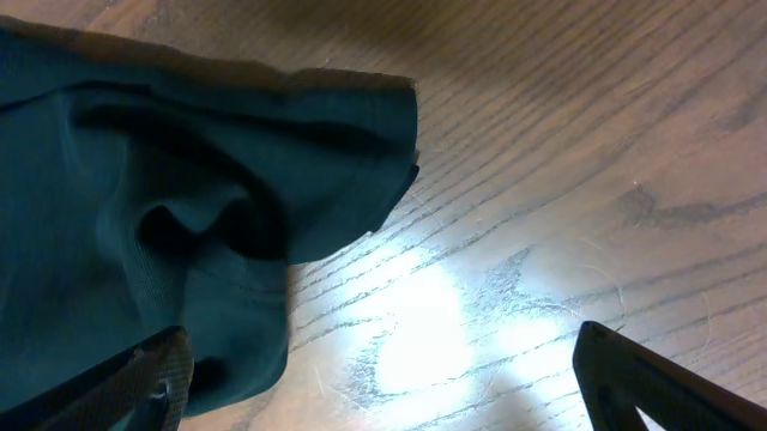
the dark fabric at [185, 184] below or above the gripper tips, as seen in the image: above
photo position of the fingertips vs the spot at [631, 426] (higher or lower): higher
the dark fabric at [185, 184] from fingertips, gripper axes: left: 9.2 cm; up: 0.8 cm; forward: 9.9 cm
